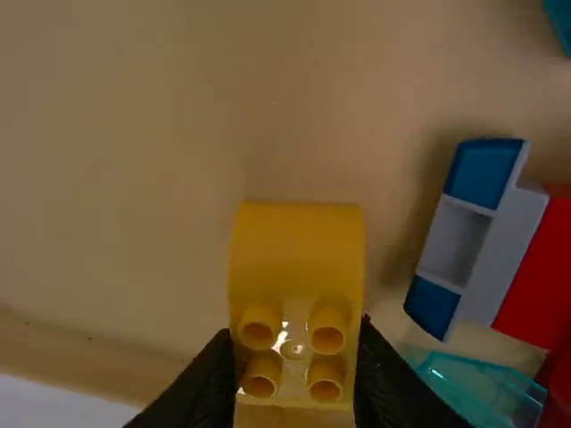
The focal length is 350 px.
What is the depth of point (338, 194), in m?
0.09
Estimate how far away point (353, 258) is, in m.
0.08
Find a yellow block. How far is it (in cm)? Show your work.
Pixel: (296, 251)
Opposite edges: (230, 314), (361, 317)
Size in the image = √((361 − 230)² + (317 − 314)²) = 131 px
True size ≈ 3.1 cm
Distance from the camera = focal length × true size / size in the image = 350 × 3.1 / 131 = 8.3 cm
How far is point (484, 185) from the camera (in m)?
0.07
